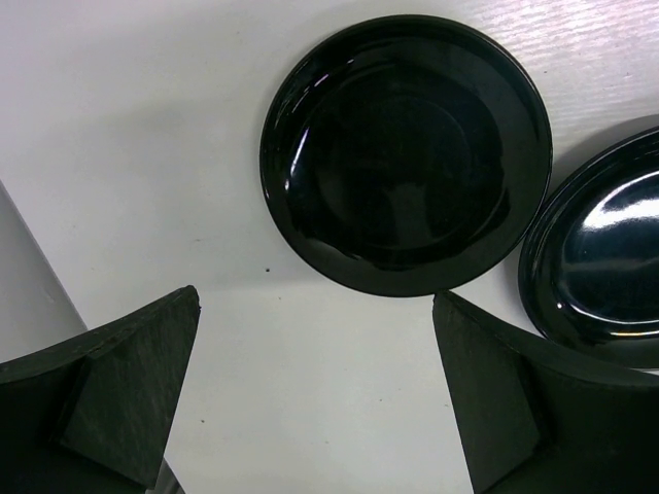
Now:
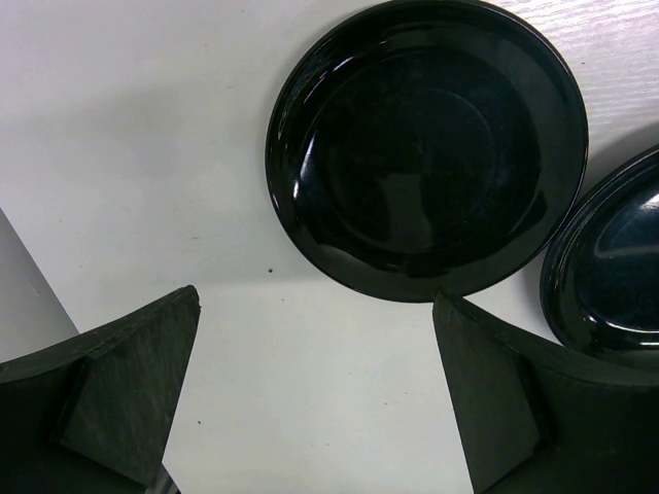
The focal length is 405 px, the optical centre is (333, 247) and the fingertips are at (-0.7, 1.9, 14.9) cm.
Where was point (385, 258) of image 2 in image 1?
[374, 255]
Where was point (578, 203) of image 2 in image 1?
[548, 198]
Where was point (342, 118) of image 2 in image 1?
[328, 125]
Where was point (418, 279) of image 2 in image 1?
[405, 274]
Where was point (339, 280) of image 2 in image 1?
[331, 277]
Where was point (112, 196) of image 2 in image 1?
[122, 201]
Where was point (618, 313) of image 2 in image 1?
[597, 305]
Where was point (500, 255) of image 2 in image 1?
[480, 250]
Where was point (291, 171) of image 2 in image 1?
[283, 175]
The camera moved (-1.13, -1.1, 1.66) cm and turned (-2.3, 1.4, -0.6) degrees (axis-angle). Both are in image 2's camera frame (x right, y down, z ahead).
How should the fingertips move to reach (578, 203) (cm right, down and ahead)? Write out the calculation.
In image 1: (548, 198)
Lens distortion: small
Without the rotation = (548, 198) rotated by (2.3, -1.4, 0.6) degrees = (537, 184)
Parallax in x = 537 - 578 = -41 px
Pixels from centre = 537 - 333 = 204 px
Depth = (focal length * move right - pixels from centre * move ahead) / parallax = (405 * (-1.13) - 204 * 1.66) / (-41) = (-457.65 - 338.64) / (-41) = -796.29 / (-41) = 19.4 cm
Right of the camera ≈ 11.9 cm
Down from the camera ≈ -2.2 cm
From the fingertips = (right, down, depth) - fingertips = (11.9, -2.2, 19.4) - (-0.7, 1.9, 14.9) = (12.6, -4.1, 4.5) cm
Would the fingertips close on that exact spot? no
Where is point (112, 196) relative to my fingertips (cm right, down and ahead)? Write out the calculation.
In image 1: (122, 201)
Lens distortion: small, but the parallax is too slight for a reliable depth
Estimated depth ≈ 24.4 cm
Right of the camera = (x - centre x) * depth / focal length = (112 - 333) * 24.4 / 405 = -13.3 cm
Down from the camera = (y - centre y) * depth / focal length = (196 - 247) * 24.4 / 405 = -3.1 cm
From the fingertips = (right, down, depth) - fingertips = (-13.3, -3.1, 24.4) - (-0.7, 1.9, 14.9) = (-12.6, -5.0, 9.5) cm
Would the fingertips close on that exact spot? no
